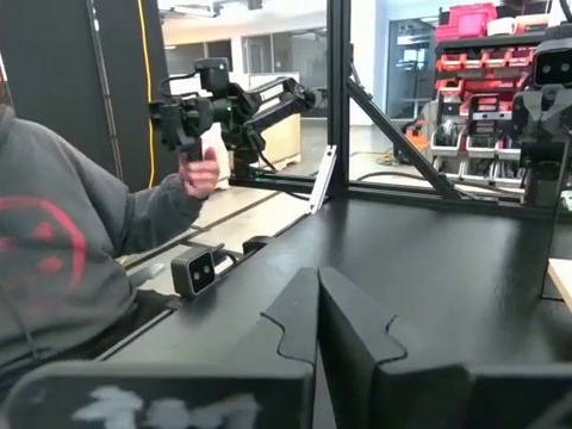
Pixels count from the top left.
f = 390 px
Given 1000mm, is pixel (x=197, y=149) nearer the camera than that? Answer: yes
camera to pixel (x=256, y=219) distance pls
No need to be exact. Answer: 345cm
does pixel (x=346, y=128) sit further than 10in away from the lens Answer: yes
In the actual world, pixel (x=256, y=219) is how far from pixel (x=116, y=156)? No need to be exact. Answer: 129cm
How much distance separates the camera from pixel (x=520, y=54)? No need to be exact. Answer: 211cm
